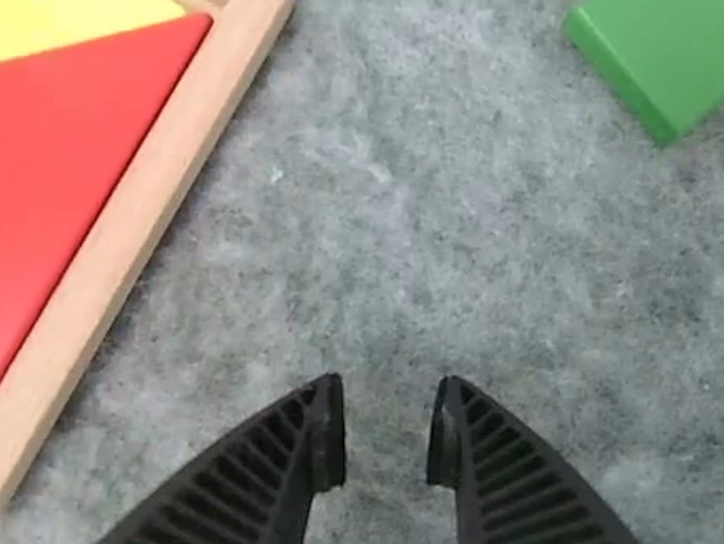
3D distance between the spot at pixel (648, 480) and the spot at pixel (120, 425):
10.9 centimetres
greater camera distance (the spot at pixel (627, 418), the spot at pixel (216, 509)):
the spot at pixel (627, 418)
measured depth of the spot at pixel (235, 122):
15.3 centimetres
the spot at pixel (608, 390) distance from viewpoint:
15.0 centimetres
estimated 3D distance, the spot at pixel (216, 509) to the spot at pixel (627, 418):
9.3 centimetres
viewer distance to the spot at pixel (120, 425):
14.5 centimetres
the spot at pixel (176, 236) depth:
14.9 centimetres
